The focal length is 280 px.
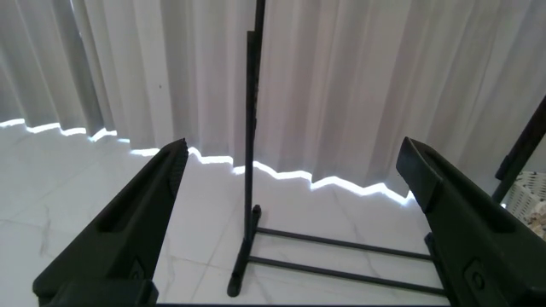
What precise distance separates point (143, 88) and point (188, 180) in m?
0.56

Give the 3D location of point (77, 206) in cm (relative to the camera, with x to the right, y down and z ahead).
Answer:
(-76.7, 20.7, 109.6)

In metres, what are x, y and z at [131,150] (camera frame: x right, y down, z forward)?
(-0.743, -0.022, 1.486)

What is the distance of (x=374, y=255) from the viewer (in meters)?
1.03

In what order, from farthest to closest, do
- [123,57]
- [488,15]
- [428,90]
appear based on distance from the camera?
1. [123,57]
2. [428,90]
3. [488,15]

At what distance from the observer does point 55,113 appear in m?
1.61

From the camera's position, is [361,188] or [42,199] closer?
[42,199]

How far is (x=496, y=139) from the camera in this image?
1225 mm

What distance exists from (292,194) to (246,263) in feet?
1.41

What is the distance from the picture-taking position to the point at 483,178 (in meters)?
1.30

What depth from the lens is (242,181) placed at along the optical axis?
1.34m

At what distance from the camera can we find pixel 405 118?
127.2cm

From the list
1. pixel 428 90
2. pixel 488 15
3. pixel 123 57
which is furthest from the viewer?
pixel 123 57

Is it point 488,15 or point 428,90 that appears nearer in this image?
point 488,15

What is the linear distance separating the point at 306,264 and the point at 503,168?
65.3 centimetres

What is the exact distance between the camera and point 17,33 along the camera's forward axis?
54.75 inches

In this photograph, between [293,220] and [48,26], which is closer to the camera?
[293,220]

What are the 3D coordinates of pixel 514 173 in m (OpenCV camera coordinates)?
(0.635, 0.050, 0.722)

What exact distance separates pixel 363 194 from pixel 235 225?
636mm

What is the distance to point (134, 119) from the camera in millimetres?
1525

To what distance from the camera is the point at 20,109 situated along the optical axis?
5.218 ft

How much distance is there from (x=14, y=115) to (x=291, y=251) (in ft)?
5.96

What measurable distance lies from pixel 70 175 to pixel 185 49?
78.4cm
